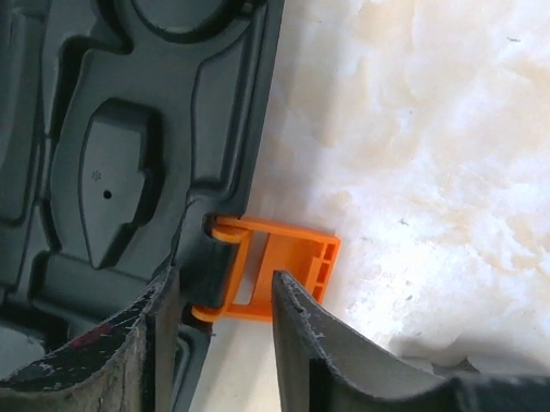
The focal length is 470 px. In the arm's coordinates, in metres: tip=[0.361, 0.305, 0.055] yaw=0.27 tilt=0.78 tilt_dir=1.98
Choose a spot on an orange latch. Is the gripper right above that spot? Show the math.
Orange latch: pixel (299, 250)
Going straight down, the gripper lands at: (226, 277)
Offset right in the picture: about 0.023 m
Offset up in the picture: about 0.006 m
Picture right, in the arm's axes = (cos(yaw), sin(yaw)) = (cos(0.27), sin(0.27)) = (0.964, 0.267)
Picture up, in the arm's axes = (-sin(yaw), cos(yaw)) = (-0.267, 0.964)
Move = offset right * picture right + offset up * picture up = 0.023 * (0.964, 0.267) + 0.006 * (-0.267, 0.964) = (0.021, 0.012) m
New position = tip + move = (0.361, 0.305) + (0.021, 0.012) = (0.382, 0.317) m
Length of the move = sqrt(0.021^2 + 0.012^2) = 0.024 m
Lined up (within 0.02 m)? 0.024 >= 0.02, so no
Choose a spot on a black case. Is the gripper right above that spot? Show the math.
Black case: pixel (24, 89)
Going straight down, the gripper lands at: (226, 277)
Offset right in the picture: about -0.079 m
Offset up in the picture: about 0.064 m
Picture right, in the arm's axes = (cos(yaw), sin(yaw)) = (cos(0.27), sin(0.27)) = (0.964, 0.267)
Picture up, in the arm's axes = (-sin(yaw), cos(yaw)) = (-0.267, 0.964)
Move = offset right * picture right + offset up * picture up = -0.079 * (0.964, 0.267) + 0.064 * (-0.267, 0.964) = (-0.093, 0.041) m
New position = tip + move = (0.361, 0.305) + (-0.093, 0.041) = (0.268, 0.346) m
Length of the move = sqrt((-0.093)^2 + 0.041^2) = 0.102 m
Lined up (within 0.02 m)? 0.102 >= 0.02, so no
